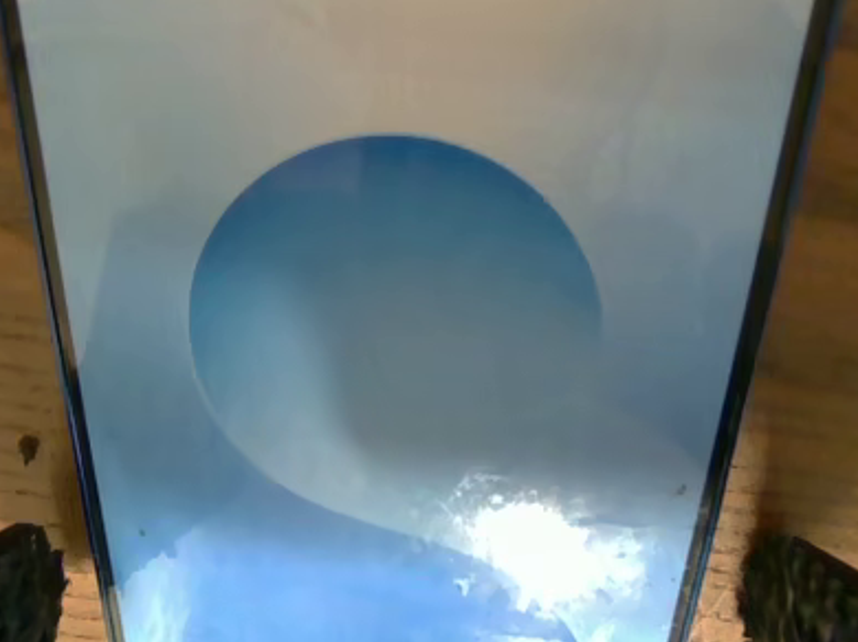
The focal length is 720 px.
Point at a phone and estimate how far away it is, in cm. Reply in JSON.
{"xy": [414, 141], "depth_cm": 7.0}
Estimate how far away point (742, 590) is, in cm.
9.7
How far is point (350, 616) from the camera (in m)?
0.091
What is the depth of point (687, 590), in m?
0.094
